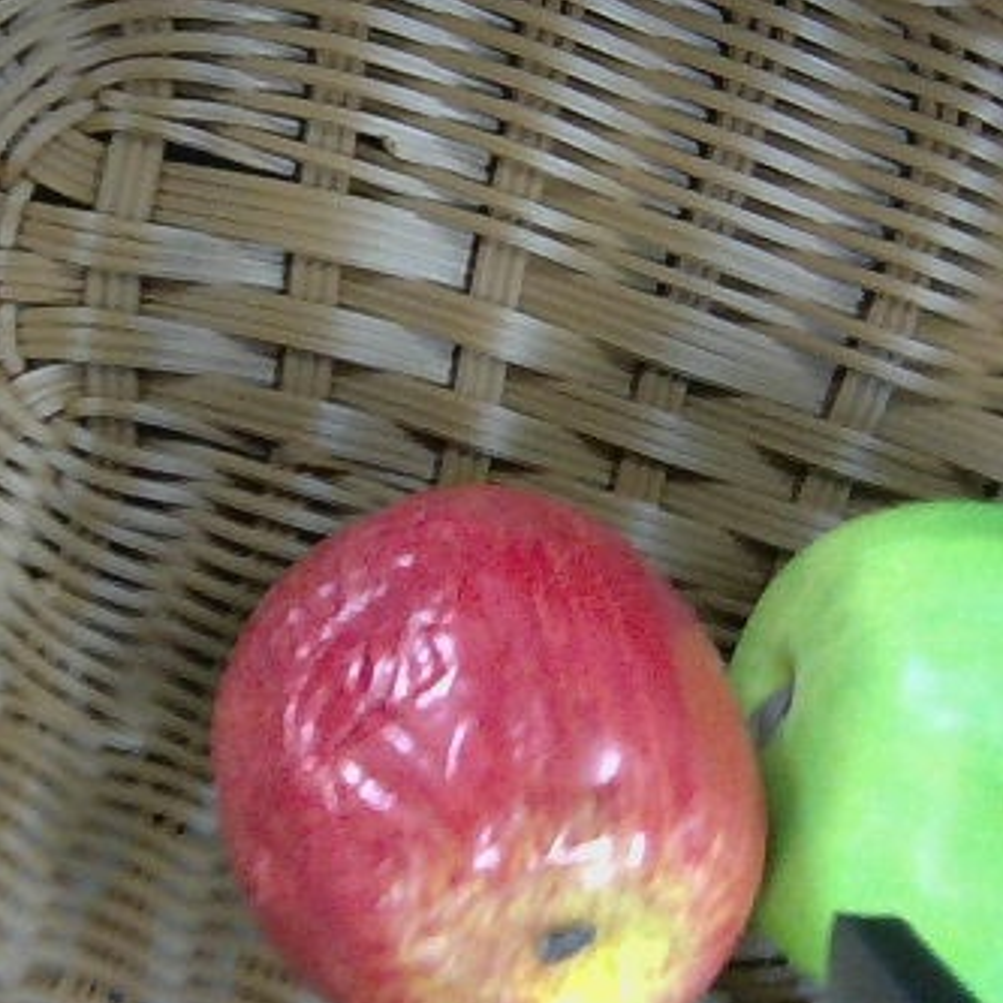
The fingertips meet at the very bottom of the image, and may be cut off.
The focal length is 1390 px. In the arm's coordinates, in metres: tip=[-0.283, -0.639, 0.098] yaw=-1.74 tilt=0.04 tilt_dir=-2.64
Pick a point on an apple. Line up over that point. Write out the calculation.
Apple: pixel (534, 847)
Where the gripper would land: (381, 887)
Gap right in the image ≈ 0.019 m
Gap up in the image ≈ 0.006 m
Image right, in the arm's axes = (cos(yaw), sin(yaw)) = (cos(-1.74), sin(-1.74)) = (-0.168, -0.986)
Image up, in the arm's axes = (-sin(yaw), cos(yaw)) = (0.986, -0.168)
Move = gap right × image right + gap up × image up = 0.019 × (-0.168, -0.986) + 0.006 × (0.986, -0.168) = (0.003, -0.020) m
Target = tip + move = (-0.283, -0.639) + (0.003, -0.020) = (-0.280, -0.659) m
Distance to move = √(0.003² + (-0.020)²) = 0.02022 m
Lined up before the move (within 0.02 m)? 0.02022 ≥ 0.02, so no
